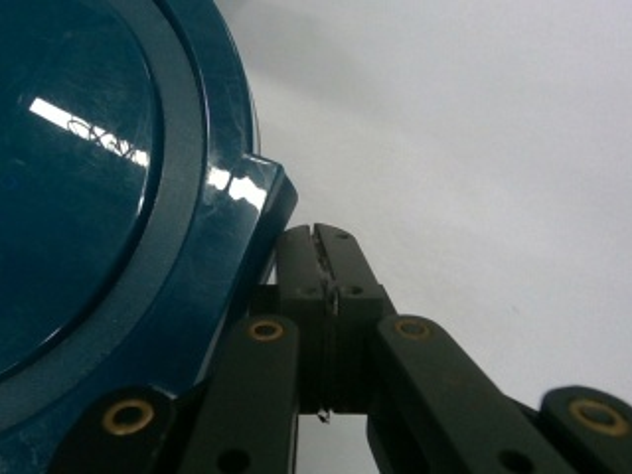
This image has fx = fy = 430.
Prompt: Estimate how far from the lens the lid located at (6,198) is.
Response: The lid located at (6,198) is at a depth of 8.4cm.

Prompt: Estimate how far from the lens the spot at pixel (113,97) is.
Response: The spot at pixel (113,97) is at a depth of 8.8cm.

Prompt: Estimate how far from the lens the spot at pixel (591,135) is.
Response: The spot at pixel (591,135) is at a depth of 18.0cm.

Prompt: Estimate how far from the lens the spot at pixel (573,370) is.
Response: The spot at pixel (573,370) is at a depth of 15.9cm.

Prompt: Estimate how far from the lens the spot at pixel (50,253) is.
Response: The spot at pixel (50,253) is at a depth of 8.1cm.

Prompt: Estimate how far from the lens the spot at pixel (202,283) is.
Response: The spot at pixel (202,283) is at a depth of 8.1cm.

